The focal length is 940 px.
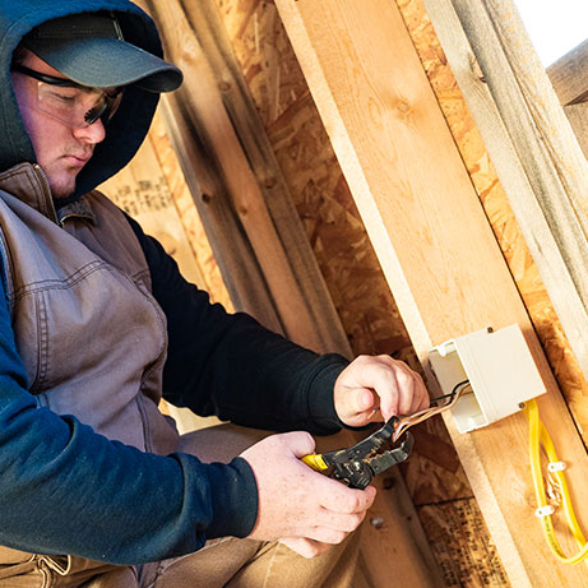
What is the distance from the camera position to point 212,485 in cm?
119

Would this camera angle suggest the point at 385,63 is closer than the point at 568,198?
No

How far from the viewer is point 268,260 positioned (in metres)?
2.06

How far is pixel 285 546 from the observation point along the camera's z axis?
1.54m

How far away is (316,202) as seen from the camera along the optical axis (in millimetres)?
2016

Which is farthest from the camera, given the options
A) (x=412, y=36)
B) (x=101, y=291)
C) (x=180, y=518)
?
(x=412, y=36)

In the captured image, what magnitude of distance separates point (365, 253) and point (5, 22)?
87cm

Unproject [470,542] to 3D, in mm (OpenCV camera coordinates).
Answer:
(347, 489, 1861)

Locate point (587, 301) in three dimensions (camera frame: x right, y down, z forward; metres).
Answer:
(0.42, 0.01, 1.33)

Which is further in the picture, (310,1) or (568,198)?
(310,1)

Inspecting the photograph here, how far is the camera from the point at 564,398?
5.06ft

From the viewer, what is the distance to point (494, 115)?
144 cm

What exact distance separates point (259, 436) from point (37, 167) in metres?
0.63

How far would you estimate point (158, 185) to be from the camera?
252 centimetres

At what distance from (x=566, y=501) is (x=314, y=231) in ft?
2.75

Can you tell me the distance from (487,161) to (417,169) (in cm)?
12

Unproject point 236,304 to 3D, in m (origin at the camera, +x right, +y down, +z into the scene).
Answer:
(-0.13, 0.02, 2.07)

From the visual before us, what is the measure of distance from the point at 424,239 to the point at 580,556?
0.54 metres

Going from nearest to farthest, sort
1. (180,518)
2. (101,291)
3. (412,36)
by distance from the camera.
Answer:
(180,518), (101,291), (412,36)

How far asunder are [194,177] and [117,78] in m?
0.76

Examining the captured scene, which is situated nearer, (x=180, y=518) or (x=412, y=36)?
(x=180, y=518)

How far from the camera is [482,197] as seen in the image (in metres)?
1.60

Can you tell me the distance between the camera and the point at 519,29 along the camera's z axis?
135 centimetres
